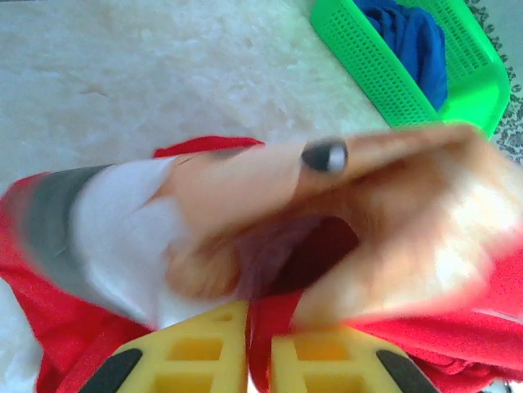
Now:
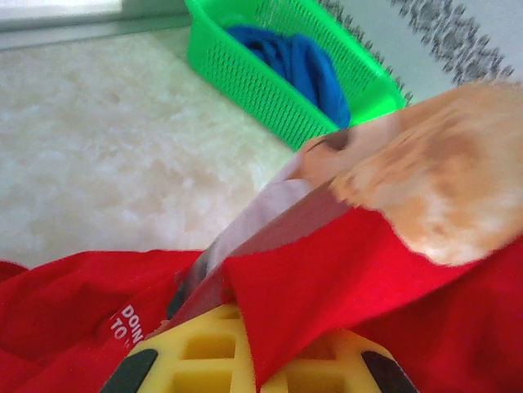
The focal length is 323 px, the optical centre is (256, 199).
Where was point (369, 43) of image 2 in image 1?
[490, 28]
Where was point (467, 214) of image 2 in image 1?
moved
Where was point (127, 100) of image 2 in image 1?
[257, 46]
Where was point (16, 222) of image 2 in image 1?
[173, 121]
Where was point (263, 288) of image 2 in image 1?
moved
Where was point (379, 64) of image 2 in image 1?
[495, 50]
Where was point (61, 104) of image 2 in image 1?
[211, 41]
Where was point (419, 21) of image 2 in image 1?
out of view
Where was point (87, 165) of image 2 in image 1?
[221, 92]
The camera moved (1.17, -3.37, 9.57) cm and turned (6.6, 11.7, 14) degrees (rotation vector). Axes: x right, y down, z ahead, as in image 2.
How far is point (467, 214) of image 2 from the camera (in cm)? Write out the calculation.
Same point in image 1: it moved, so can't triangulate
Depth ≈ 6.4 cm
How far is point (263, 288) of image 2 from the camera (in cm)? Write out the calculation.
Same point in image 1: it moved, so can't triangulate
Depth ≈ 7.1 cm
